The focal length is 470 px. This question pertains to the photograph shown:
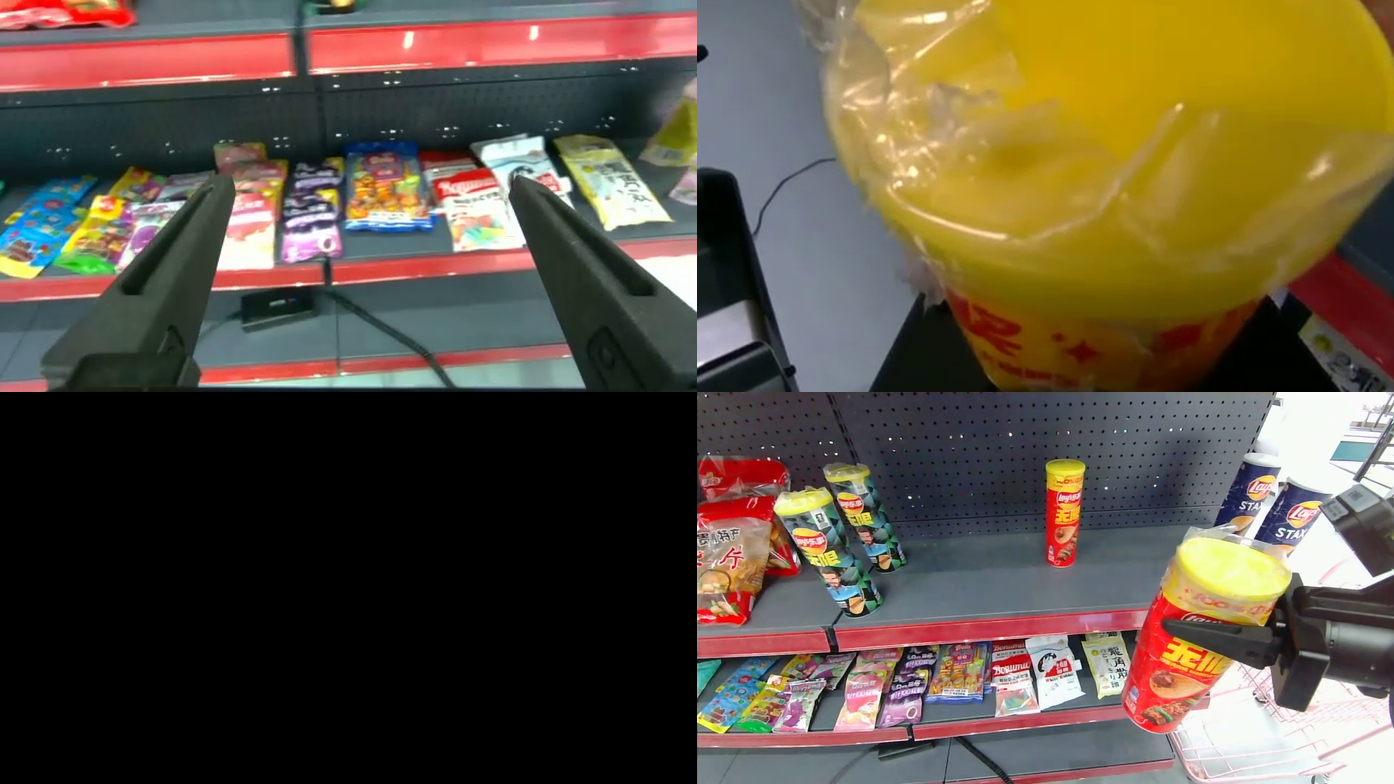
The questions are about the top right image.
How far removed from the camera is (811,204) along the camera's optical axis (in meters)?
1.479

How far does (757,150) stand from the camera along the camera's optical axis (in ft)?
5.166

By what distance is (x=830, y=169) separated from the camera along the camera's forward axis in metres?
1.543

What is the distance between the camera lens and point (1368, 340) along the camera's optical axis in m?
0.290

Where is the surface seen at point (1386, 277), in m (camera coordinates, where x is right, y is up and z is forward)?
(0.203, -0.049, 0.283)

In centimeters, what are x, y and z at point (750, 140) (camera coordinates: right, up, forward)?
(-101.9, 19.3, 160.7)

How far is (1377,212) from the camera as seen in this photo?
0.308 metres

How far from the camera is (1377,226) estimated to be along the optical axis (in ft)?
0.990

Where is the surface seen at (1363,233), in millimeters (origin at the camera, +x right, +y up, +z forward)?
(201, -24, 299)

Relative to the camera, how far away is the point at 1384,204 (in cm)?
31.1

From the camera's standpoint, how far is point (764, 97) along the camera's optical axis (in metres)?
1.709

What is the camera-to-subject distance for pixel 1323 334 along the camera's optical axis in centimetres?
63.5
